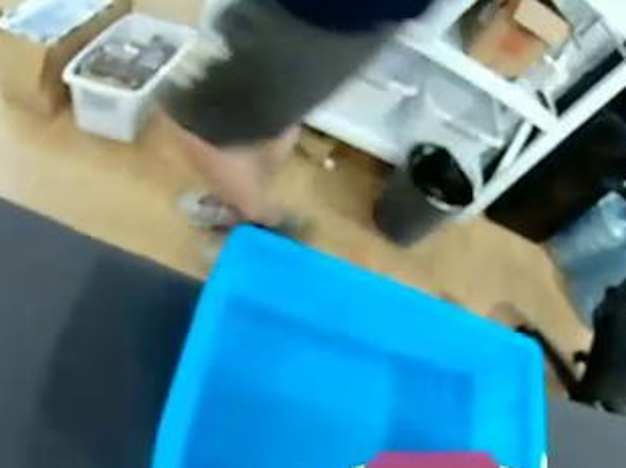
farther one between the spot at pixel column 89, row 452 and the spot at pixel column 598, row 196: The spot at pixel column 598, row 196.
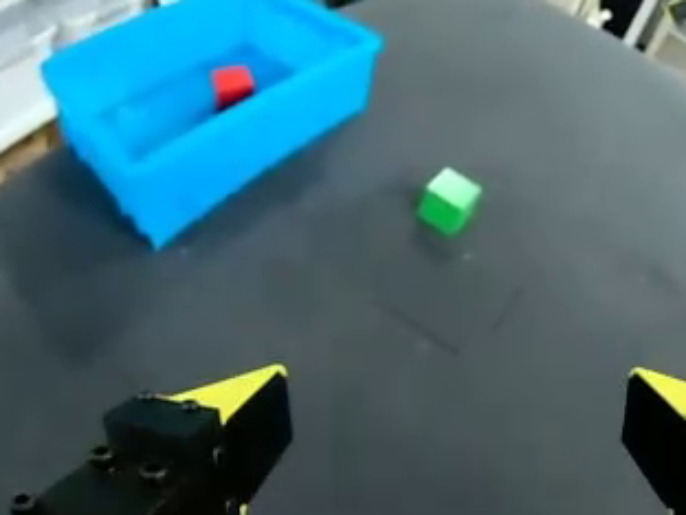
farther one between the spot at pixel column 467, row 104 and the spot at pixel column 592, row 412: The spot at pixel column 467, row 104.
